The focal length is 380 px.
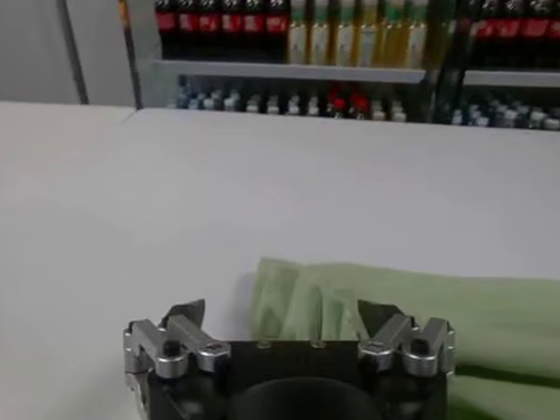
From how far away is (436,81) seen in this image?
1.142 m

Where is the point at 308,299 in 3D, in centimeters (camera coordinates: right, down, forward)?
(2.0, 6.4, 26.9)

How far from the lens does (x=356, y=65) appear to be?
3.992 feet

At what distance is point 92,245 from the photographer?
0.321 meters

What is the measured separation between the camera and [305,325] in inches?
10.01

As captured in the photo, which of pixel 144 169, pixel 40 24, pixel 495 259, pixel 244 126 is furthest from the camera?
pixel 40 24

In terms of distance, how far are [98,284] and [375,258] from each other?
0.225m

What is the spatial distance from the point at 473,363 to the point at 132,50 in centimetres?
123.8

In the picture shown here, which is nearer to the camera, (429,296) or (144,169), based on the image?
(429,296)

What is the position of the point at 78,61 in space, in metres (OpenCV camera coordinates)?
(-1.048, -0.771, 1.897)

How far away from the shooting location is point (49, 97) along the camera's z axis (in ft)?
6.547

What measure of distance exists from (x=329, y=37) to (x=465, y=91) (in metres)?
0.604

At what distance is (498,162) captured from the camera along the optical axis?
0.478m

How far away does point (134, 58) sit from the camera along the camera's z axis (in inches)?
45.93

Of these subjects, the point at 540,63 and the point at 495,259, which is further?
the point at 540,63

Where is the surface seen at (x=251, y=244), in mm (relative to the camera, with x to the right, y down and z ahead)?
(-26, 31, 331)

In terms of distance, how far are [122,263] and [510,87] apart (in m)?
1.542

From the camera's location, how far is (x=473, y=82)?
1196 mm

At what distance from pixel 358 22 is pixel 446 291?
1093mm

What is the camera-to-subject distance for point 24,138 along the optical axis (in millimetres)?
504

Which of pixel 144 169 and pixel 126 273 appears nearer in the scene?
pixel 126 273

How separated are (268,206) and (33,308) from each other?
0.220 meters

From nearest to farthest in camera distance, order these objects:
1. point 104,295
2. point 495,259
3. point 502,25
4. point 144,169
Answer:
point 104,295
point 495,259
point 144,169
point 502,25
